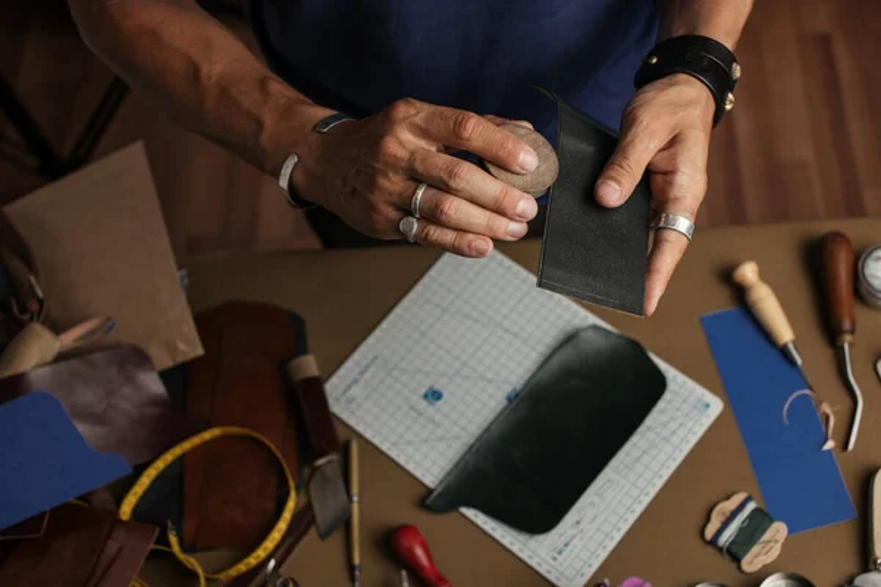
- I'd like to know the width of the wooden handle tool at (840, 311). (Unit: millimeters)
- 25 millimeters.
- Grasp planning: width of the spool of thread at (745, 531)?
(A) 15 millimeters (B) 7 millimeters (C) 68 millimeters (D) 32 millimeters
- (C)
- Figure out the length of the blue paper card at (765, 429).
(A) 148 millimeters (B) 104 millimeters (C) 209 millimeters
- (C)
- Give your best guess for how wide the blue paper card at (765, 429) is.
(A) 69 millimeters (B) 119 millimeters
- (A)
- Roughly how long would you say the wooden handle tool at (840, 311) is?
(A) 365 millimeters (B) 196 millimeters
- (B)
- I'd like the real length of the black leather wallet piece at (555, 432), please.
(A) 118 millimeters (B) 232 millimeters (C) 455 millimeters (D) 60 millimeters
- (B)
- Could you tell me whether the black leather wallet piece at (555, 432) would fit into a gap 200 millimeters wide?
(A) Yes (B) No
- (A)
